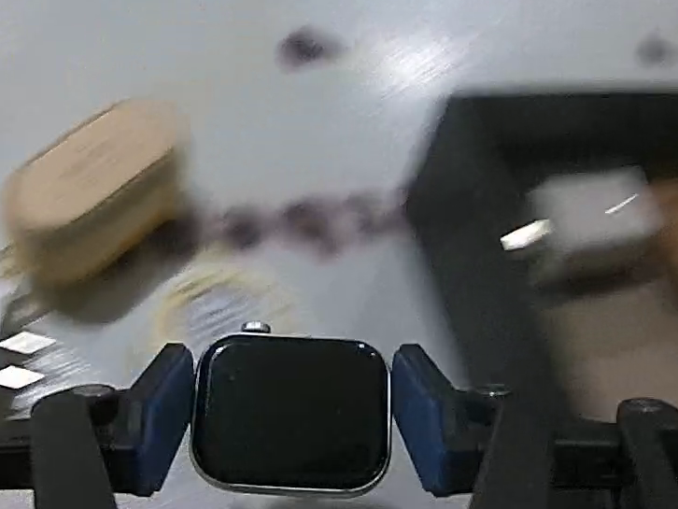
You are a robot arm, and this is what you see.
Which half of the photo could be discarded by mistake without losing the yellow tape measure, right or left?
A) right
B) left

A

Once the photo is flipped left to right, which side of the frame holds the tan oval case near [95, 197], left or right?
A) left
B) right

B

